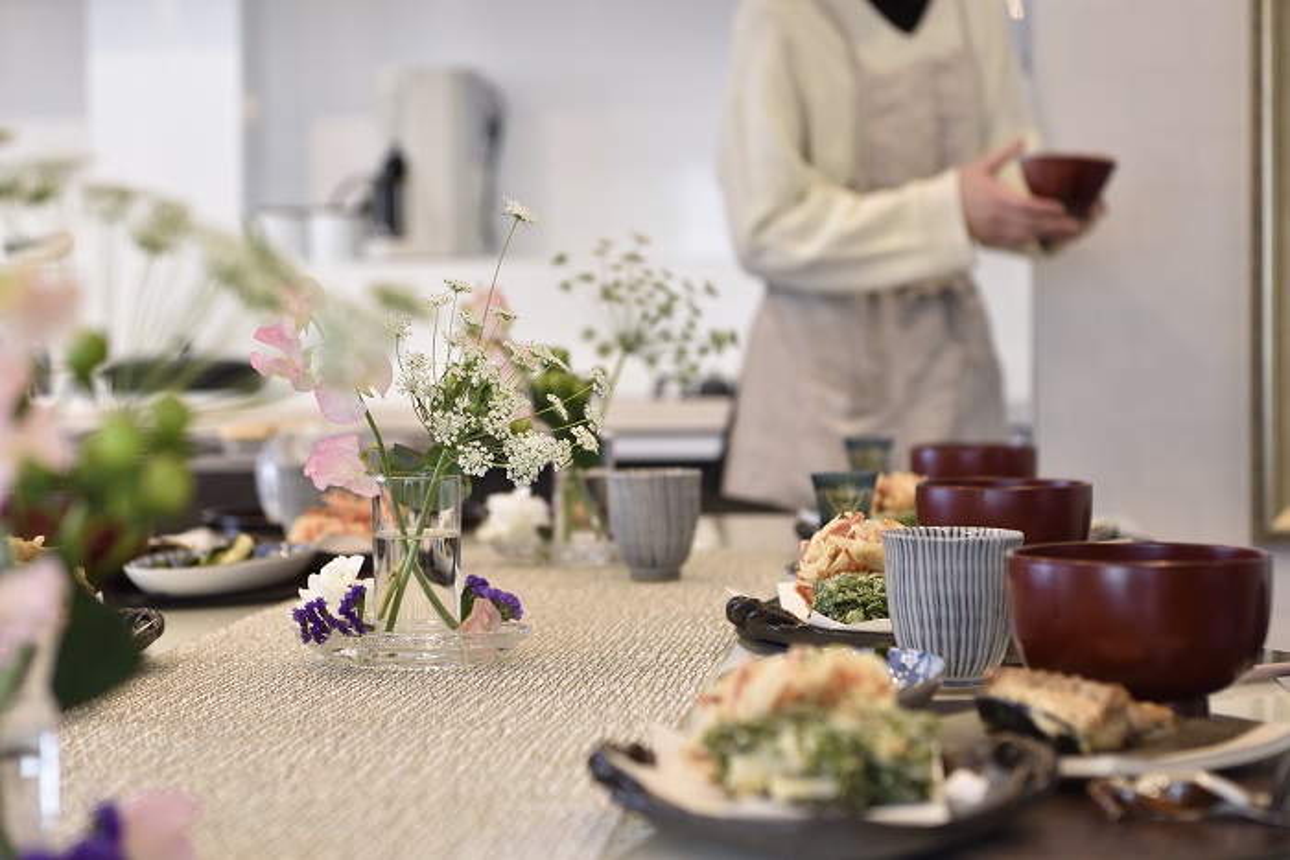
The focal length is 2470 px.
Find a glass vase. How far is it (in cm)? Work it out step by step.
Pixel: (419, 586)
Endpoints: (413, 477), (421, 667)
Size in the image = sqrt((421 - 413)**2 + (667 - 477)**2) = 190 px
Physical size ~ 11.7 cm
Depth = focal length * physical size / size in the image = 2470 * 11.7 / 190 = 152.1 cm
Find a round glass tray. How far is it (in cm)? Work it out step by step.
Pixel: (424, 647)
Endpoints: (314, 650), (531, 632)
Size in the image = sqrt((531 - 314)**2 + (650 - 632)**2) = 218 px
Physical size ~ 13.3 cm
Depth = focal length * physical size / size in the image = 2470 * 13.3 / 218 = 150.7 cm
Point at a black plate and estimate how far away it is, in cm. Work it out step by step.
Pixel: (258, 595)
Endpoints: (104, 601), (369, 571)
Size in the image = sqrt((369 - 104)**2 + (601 - 571)**2) = 267 px
Physical size ~ 20.4 cm
Depth = focal length * physical size / size in the image = 2470 * 20.4 / 267 = 188.7 cm
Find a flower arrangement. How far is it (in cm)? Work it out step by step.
Pixel: (446, 413)
Endpoints: (395, 630), (509, 199)
Size in the image = sqrt((509 - 395)**2 + (630 - 199)**2) = 446 px
Physical size ~ 26.9 cm
Depth = focal length * physical size / size in the image = 2470 * 26.9 / 446 = 149.0 cm
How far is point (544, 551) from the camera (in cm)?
210.9
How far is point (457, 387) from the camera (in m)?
1.49
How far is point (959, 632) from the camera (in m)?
1.37
